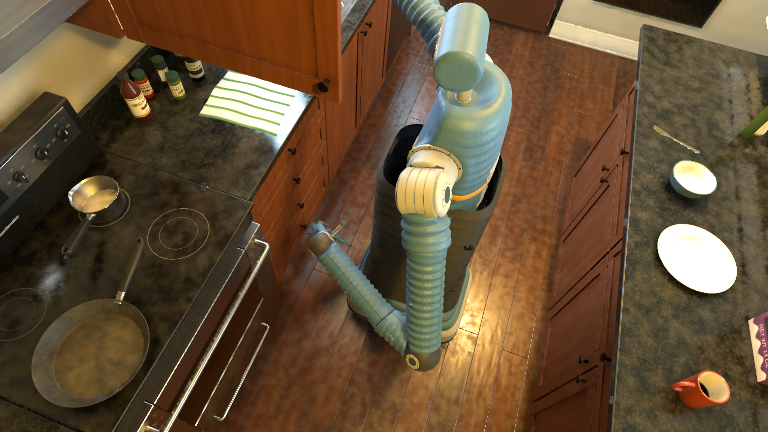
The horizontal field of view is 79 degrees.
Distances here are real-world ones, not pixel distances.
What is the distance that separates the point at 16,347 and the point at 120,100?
0.893m

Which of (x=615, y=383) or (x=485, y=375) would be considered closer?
(x=615, y=383)

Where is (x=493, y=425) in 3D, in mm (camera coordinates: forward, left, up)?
(2080, -485, -929)

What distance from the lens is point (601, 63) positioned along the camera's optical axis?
3.449 m

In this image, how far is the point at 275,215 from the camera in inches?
76.11

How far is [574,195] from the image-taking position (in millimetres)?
2538

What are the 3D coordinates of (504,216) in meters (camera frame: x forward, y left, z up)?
(2.674, -0.687, -0.003)

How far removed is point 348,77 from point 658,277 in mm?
1581

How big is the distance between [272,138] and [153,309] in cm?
70.0

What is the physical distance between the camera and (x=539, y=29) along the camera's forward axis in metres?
3.513

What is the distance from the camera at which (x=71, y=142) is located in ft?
4.754

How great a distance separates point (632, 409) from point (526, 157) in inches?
74.18

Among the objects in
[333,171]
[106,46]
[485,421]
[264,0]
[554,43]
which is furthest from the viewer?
[554,43]

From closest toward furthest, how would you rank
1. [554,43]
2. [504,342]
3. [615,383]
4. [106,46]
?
[615,383] < [106,46] < [504,342] < [554,43]

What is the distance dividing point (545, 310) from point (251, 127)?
1675mm

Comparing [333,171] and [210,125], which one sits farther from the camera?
[333,171]

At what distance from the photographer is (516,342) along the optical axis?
2.287 meters

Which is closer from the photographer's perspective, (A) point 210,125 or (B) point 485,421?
(A) point 210,125

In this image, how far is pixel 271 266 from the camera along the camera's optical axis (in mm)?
1898

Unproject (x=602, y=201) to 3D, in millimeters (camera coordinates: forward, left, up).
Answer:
(2039, -950, 63)

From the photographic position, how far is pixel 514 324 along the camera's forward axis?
233.5 cm

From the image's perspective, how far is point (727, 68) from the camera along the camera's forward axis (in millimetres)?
2074

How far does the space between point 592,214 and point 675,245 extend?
57.2cm
